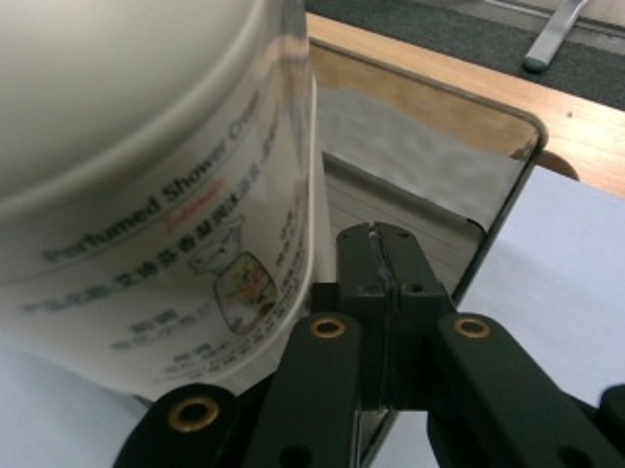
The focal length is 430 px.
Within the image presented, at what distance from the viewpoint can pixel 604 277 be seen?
0.640ft

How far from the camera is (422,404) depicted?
0.08 m

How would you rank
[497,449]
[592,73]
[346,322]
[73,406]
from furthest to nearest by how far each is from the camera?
[592,73] → [73,406] → [346,322] → [497,449]

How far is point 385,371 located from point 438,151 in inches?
5.55

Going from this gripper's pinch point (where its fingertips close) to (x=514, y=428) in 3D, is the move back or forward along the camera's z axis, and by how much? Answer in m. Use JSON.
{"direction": "back", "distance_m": 0.063}

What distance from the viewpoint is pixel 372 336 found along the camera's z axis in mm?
80

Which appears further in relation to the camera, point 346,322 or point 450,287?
point 450,287

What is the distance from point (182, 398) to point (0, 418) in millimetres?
189

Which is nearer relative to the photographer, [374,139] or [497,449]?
[497,449]

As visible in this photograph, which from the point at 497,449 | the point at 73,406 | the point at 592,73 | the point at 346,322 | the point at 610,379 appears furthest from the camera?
the point at 592,73

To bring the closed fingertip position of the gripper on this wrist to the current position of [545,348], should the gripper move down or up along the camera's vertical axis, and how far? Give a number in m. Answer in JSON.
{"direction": "down", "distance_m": 0.044}

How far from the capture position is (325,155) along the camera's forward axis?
0.25 metres

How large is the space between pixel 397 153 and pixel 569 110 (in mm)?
154

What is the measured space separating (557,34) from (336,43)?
1.19 meters

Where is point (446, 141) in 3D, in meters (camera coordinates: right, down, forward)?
(0.061, -0.042, 0.189)

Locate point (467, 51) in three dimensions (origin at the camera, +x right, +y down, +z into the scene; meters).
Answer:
(0.467, -0.549, 1.246)

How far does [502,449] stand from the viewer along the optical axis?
0.161 feet

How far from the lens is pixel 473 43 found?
1260mm

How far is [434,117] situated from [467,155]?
2.3 centimetres

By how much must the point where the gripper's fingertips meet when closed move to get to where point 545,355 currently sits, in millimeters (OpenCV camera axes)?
(87, 47, 68)

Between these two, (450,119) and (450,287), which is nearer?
(450,119)

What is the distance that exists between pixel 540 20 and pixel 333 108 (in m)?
1.42

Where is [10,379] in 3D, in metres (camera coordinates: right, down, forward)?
(-0.139, 0.067, 0.203)

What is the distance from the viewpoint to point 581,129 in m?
0.27

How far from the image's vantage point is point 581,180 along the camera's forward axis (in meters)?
0.25

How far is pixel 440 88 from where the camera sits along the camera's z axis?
0.555 ft

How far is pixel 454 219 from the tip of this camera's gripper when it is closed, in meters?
0.12
